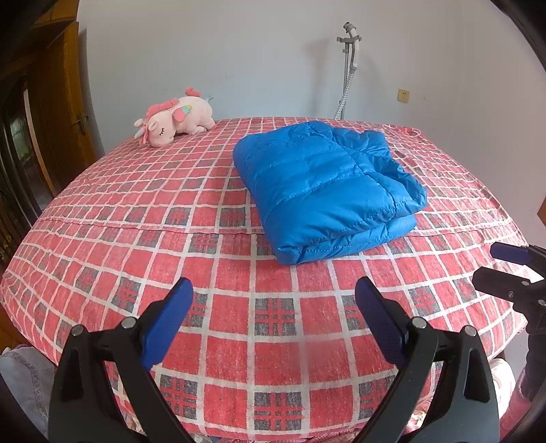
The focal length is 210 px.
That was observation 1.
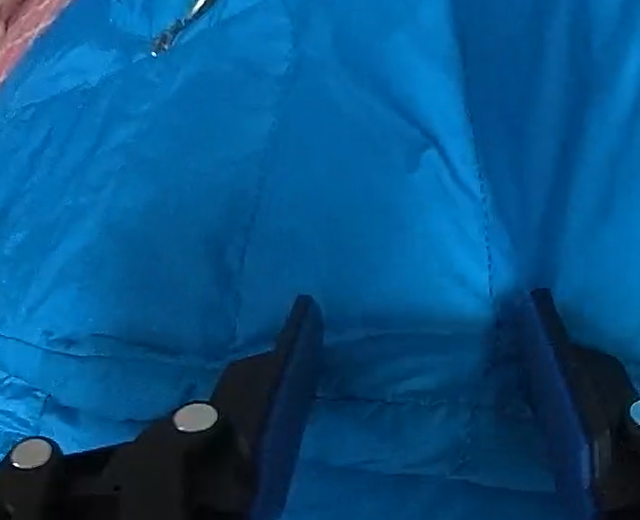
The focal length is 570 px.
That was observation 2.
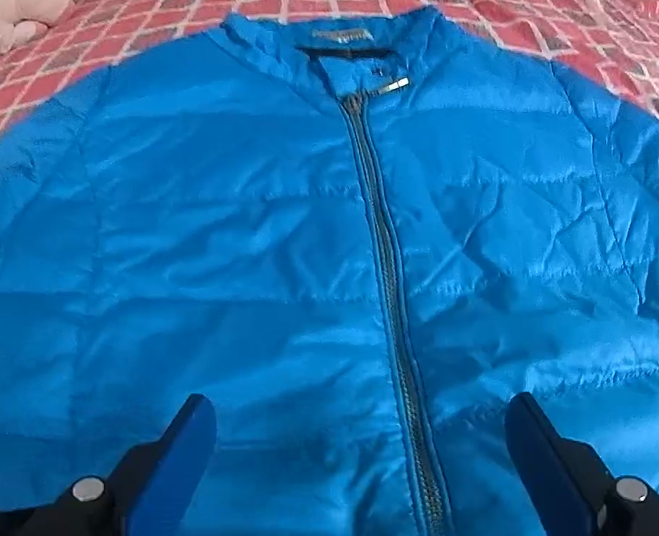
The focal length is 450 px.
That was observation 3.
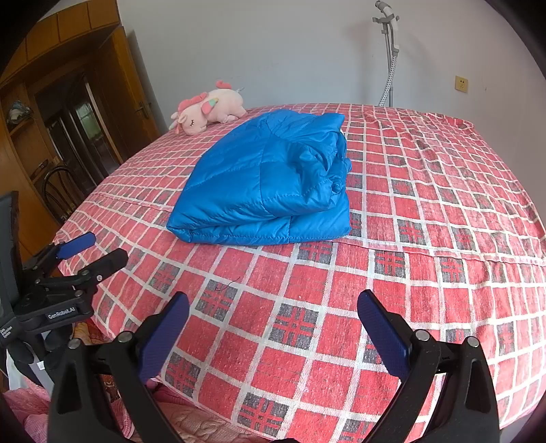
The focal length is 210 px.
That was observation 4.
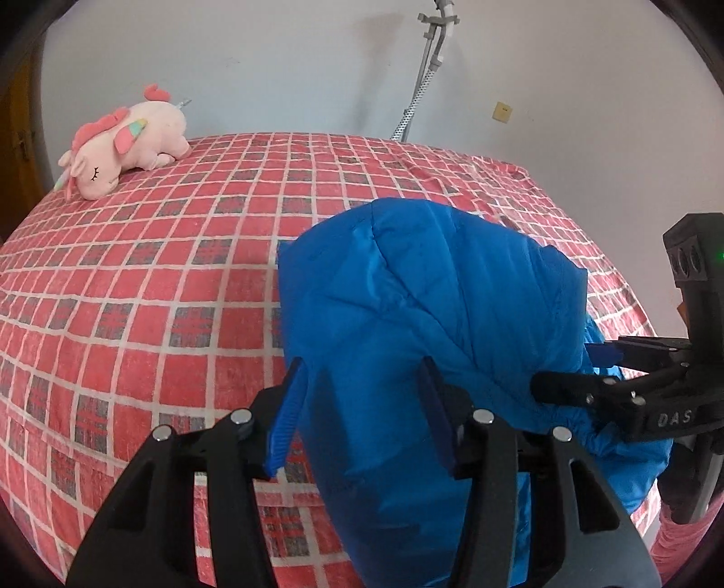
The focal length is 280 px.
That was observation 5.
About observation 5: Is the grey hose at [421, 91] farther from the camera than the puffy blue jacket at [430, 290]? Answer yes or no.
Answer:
yes
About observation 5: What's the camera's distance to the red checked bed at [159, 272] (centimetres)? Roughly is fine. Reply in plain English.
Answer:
About 24 centimeters from the camera.
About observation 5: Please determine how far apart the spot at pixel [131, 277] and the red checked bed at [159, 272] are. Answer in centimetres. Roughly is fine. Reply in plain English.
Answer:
4 centimeters or so.
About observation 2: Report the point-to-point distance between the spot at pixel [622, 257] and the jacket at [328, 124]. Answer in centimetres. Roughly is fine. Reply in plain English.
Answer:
Just about 9 centimeters.
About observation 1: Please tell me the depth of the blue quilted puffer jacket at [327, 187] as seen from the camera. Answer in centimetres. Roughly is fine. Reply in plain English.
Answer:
It's roughly 23 centimeters from the lens.
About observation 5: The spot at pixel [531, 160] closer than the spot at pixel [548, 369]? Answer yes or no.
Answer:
no
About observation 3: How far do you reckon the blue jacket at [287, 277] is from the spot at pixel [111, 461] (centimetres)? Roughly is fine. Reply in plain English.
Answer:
That's roughly 10 centimeters.
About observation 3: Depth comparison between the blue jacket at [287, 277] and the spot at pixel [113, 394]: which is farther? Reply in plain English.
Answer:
That's the blue jacket at [287, 277].
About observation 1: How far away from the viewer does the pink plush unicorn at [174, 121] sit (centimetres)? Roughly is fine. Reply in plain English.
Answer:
I'd say 59 centimeters.
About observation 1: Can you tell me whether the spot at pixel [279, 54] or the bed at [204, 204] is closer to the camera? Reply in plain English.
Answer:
The bed at [204, 204], by the look of it.
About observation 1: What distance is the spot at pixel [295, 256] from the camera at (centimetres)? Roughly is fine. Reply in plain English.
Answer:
Approximately 22 centimeters.
